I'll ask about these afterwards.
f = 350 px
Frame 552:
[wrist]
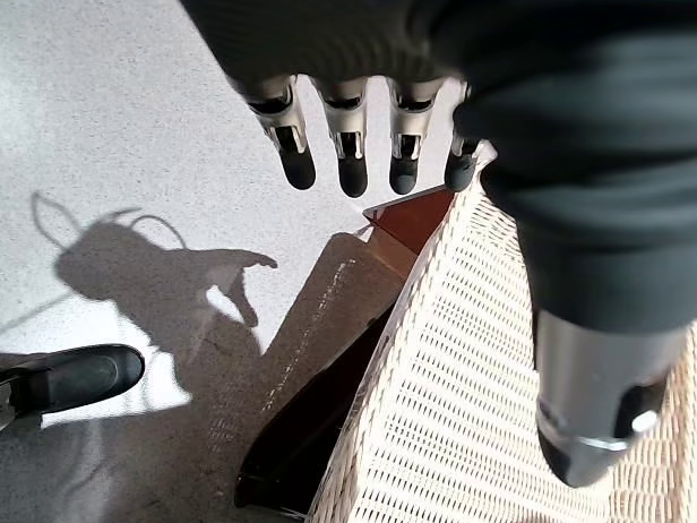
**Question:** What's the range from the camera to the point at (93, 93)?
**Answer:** Roughly 482 millimeters

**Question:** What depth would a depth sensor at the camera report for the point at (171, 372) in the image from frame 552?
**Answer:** Roughly 470 millimeters

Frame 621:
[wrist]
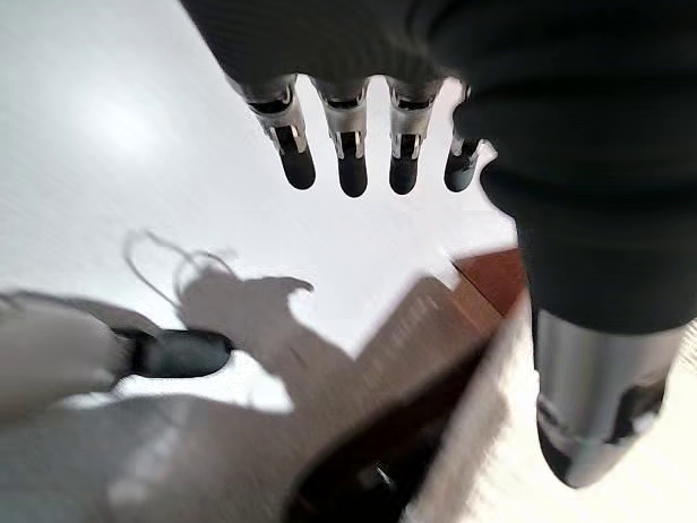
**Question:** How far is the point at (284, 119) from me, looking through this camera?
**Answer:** Roughly 133 millimeters

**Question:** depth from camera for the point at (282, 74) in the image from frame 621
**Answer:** Roughly 88 millimeters

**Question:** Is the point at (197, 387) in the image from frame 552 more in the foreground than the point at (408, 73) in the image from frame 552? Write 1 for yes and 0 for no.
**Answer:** 0

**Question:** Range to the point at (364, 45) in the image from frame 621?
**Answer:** Roughly 73 millimeters

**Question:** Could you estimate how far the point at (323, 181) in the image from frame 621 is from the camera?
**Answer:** Roughly 589 millimeters

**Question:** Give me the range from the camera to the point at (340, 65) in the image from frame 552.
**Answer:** Roughly 79 millimeters

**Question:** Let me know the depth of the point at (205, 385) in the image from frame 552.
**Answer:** Roughly 485 millimeters

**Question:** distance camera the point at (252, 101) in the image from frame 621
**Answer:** Roughly 116 millimeters

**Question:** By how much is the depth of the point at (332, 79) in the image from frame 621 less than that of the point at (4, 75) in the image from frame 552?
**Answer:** 352 millimeters

